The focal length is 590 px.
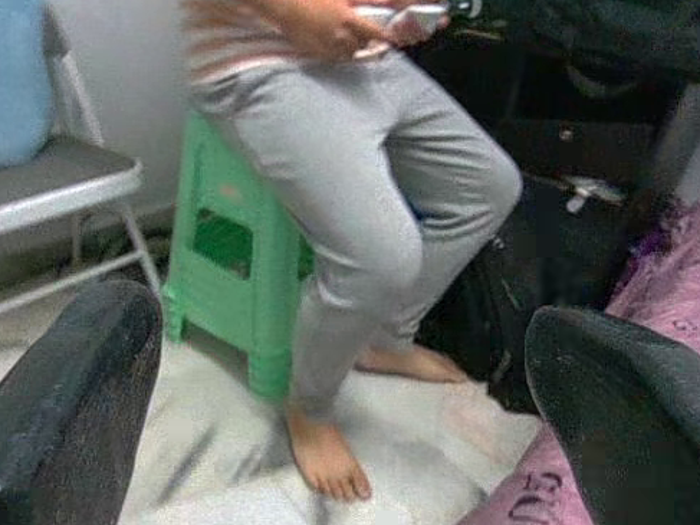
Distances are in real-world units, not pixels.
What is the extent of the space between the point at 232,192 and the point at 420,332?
19.78 inches

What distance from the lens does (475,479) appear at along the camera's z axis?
1.053 meters

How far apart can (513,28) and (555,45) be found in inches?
3.85

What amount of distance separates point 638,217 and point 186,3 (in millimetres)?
911

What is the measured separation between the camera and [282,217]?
99.2 cm

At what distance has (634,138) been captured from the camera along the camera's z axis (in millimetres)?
1071

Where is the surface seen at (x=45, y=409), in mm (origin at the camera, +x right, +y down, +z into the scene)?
(-33, 16, 61)

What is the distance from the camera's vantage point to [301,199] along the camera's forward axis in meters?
0.830

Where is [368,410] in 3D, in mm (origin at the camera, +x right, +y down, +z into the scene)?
(36, 293, 1155)

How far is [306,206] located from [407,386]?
55.4 cm

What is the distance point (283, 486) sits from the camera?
3.223ft

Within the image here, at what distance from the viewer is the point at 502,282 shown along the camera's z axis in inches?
44.61

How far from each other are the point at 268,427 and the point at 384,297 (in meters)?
0.424

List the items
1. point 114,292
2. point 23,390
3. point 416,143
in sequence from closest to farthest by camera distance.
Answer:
point 23,390 → point 114,292 → point 416,143

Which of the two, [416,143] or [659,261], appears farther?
[659,261]

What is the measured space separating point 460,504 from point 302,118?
69.1 cm

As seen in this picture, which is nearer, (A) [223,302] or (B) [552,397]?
(B) [552,397]

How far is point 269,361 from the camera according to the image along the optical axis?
110.3 centimetres

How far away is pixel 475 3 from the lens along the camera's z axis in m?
1.344

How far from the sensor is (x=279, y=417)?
1106 millimetres

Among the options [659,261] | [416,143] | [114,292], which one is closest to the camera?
[114,292]

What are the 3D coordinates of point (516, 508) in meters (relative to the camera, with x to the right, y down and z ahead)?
(0.143, 0.213, 0.509)

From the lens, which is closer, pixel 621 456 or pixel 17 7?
pixel 621 456
